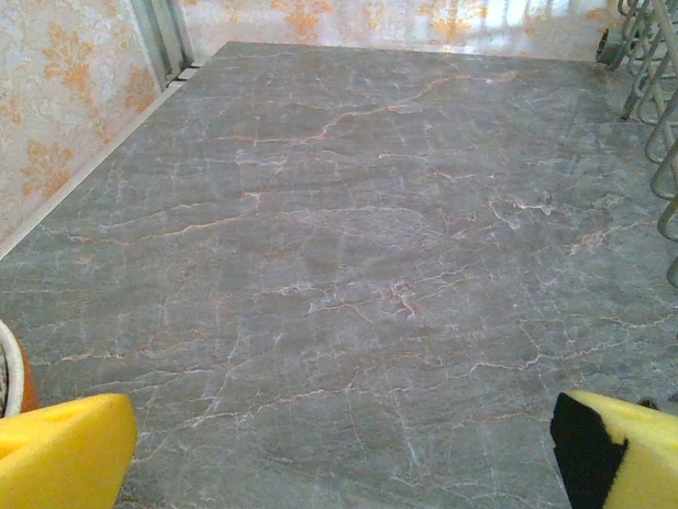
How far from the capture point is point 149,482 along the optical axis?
0.157 metres

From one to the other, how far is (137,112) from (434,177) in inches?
12.78

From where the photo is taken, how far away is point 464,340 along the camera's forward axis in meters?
0.195

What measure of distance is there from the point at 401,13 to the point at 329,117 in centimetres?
14.6

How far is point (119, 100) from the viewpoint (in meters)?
0.415

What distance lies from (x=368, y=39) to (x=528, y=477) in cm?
39.3

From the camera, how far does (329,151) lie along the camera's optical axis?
0.302 metres

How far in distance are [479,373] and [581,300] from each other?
0.068 meters

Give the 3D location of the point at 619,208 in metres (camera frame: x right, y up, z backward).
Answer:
(0.163, 0.027, -0.252)

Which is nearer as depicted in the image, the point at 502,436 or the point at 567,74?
the point at 502,436

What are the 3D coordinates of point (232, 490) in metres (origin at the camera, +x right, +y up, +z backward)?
(-0.039, -0.086, -0.155)

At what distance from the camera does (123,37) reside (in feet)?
1.346

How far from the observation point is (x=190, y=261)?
23.5 cm

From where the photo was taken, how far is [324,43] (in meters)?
0.430

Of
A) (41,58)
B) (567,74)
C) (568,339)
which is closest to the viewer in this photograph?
(568,339)

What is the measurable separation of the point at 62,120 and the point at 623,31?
47.8cm

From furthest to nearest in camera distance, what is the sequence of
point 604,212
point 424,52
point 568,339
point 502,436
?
point 424,52 → point 604,212 → point 568,339 → point 502,436

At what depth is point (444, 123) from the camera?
32.2cm

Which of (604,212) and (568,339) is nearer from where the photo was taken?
(568,339)

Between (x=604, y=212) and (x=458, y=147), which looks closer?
(x=604, y=212)

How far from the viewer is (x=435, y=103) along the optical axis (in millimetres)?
342

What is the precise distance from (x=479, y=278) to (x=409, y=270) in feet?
0.116

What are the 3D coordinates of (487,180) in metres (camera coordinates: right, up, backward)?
(0.093, 0.046, -0.273)
